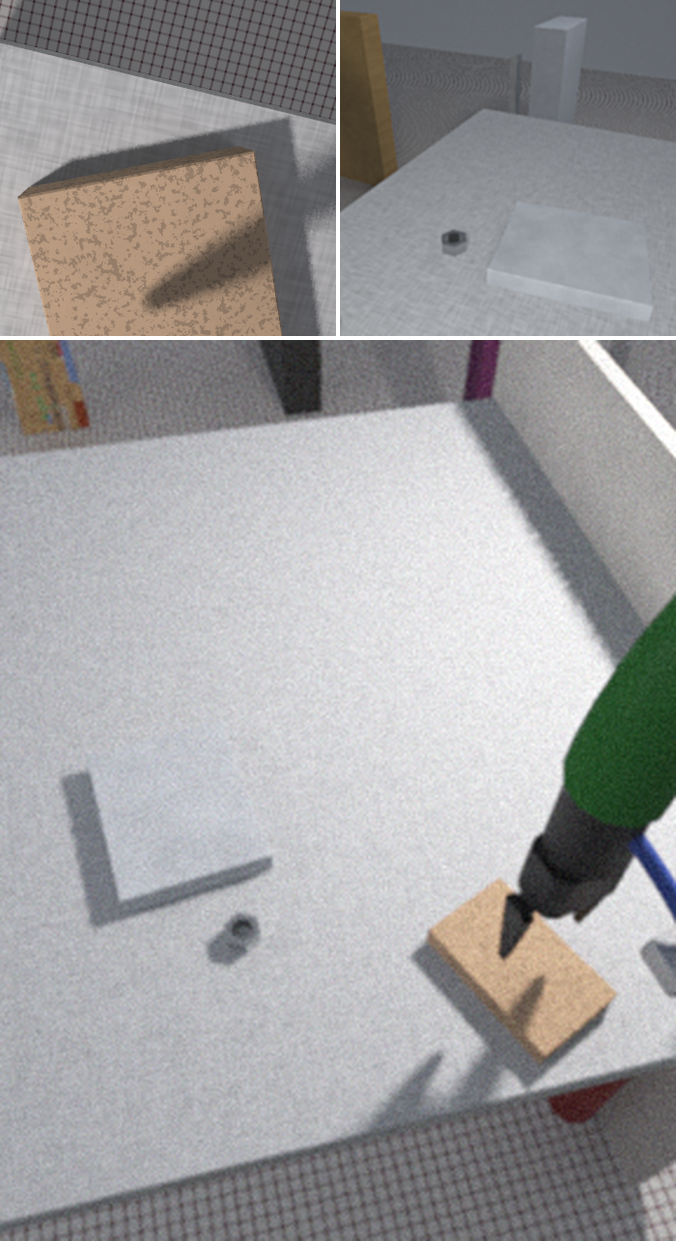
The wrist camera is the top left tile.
How far does the camera sit from the spot at (299,144) in mm? Just the number.
Answer:
203
Depth comparison between the box at (160,284) and the spot at (143,0): which is farther?
Answer:
spot at (143,0)
If I'm looking through this camera, how far away is the spot at (201,220) in mm? Just the number.
Answer:
178
how far between the box at (160,284) and the spot at (246,105)
I need it in mm. Just the number.
Answer:
84
How far are the spot at (170,251) and the spot at (299,144) from each other in mm? Just the number.
Answer:
75
Could you tell me how far apart the spot at (280,272) and the spot at (201,220) really are in mm? Just the number.
Answer:
57
Depth reading at the spot at (246,105) in mm? Just the number.
Answer:
198
